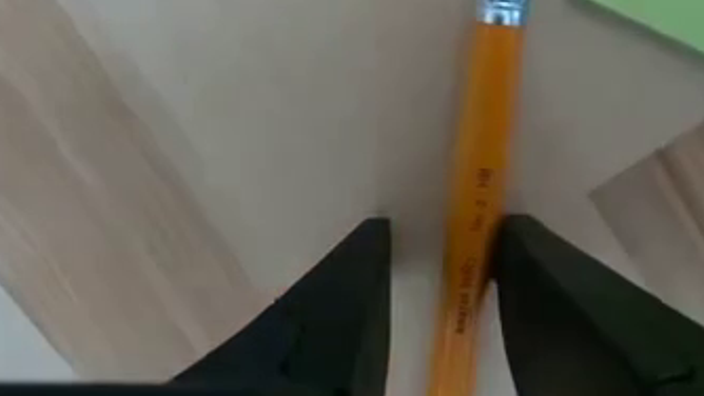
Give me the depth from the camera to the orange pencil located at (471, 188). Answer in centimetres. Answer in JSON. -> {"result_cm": 10.1}
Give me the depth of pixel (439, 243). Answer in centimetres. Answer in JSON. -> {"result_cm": 10.7}
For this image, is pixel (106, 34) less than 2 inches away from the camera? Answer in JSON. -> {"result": false}
